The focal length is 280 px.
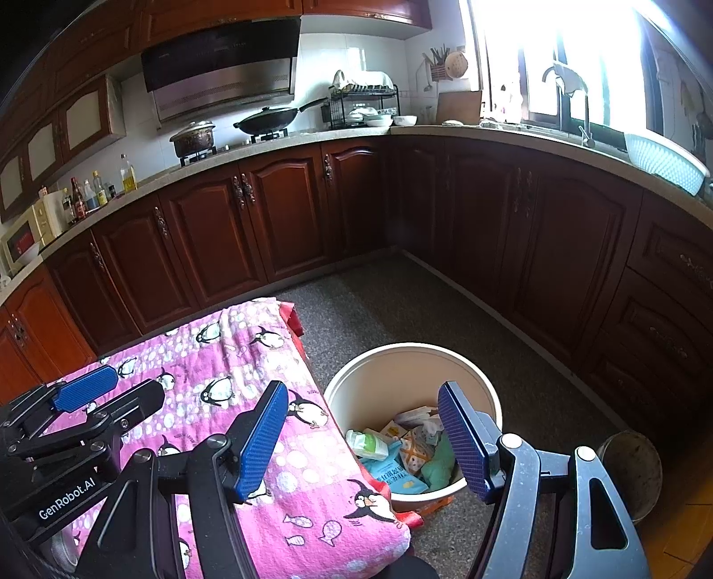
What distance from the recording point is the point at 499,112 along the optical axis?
1152mm

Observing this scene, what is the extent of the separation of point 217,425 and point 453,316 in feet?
3.643

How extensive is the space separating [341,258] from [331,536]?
4.912ft

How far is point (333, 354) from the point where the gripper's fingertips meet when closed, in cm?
98.9

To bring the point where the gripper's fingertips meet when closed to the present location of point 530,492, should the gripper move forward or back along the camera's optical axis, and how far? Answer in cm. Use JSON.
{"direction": "back", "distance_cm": 7.9}

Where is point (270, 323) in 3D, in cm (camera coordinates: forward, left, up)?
(42.6, 14.1, -1.0)

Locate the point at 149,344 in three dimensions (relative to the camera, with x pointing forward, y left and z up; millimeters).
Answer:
(416, 401, -53)

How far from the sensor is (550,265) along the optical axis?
766mm

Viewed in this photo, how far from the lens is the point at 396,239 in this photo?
1637 millimetres

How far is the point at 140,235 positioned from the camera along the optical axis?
0.945 meters

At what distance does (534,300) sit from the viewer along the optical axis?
88.4 centimetres

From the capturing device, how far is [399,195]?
1431mm

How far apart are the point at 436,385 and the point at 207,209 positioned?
1193mm

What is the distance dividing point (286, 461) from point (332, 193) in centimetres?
133.5

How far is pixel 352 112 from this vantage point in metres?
1.378

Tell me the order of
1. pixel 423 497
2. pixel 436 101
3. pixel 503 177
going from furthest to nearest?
pixel 436 101, pixel 503 177, pixel 423 497

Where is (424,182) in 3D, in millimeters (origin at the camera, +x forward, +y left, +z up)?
(1205, -324, 657)

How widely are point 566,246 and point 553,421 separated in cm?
58.7

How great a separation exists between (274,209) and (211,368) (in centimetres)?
106.8

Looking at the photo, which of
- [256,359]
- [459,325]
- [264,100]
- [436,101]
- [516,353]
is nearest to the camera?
[256,359]

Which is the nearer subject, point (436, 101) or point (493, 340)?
point (493, 340)

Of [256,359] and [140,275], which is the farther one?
[140,275]

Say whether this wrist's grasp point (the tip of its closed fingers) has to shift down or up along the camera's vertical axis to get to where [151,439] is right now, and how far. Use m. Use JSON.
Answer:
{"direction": "down", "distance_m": 0.126}

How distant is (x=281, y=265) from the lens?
4.616 feet

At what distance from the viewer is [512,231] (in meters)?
0.870

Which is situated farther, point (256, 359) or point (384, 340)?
point (384, 340)

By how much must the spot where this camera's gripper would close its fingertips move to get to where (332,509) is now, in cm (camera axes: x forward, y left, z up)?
(4.2, 2.1, -11.0)
